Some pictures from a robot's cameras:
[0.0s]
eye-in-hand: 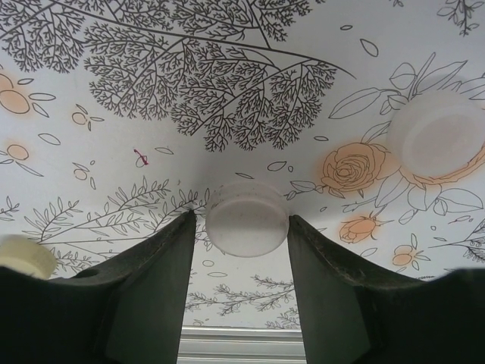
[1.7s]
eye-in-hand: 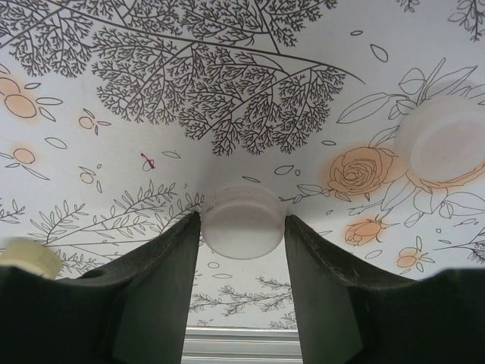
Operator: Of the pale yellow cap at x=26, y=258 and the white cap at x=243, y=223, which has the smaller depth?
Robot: The white cap.
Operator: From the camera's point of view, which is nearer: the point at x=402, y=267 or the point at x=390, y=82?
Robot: The point at x=390, y=82.
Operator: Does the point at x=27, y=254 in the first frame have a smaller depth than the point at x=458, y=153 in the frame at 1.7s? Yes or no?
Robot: No.
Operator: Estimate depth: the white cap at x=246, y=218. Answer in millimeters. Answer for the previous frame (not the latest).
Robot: 135 mm.
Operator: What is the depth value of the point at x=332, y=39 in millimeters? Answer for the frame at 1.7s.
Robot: 100 mm.
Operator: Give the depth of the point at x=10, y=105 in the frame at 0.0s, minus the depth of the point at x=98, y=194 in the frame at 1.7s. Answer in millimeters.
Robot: -24 mm.
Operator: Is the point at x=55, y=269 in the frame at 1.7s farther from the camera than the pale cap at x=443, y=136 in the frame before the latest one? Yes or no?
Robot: Yes.
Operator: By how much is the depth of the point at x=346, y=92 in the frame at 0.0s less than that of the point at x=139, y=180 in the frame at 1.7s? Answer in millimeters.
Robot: 23 mm.
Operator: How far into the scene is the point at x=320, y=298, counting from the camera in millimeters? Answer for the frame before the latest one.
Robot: 84 mm.
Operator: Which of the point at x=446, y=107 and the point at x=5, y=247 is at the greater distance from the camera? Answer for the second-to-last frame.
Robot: The point at x=5, y=247.
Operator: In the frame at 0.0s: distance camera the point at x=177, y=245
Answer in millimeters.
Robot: 108 mm.
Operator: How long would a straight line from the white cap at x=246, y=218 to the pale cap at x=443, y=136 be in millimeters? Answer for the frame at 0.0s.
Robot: 84 mm.
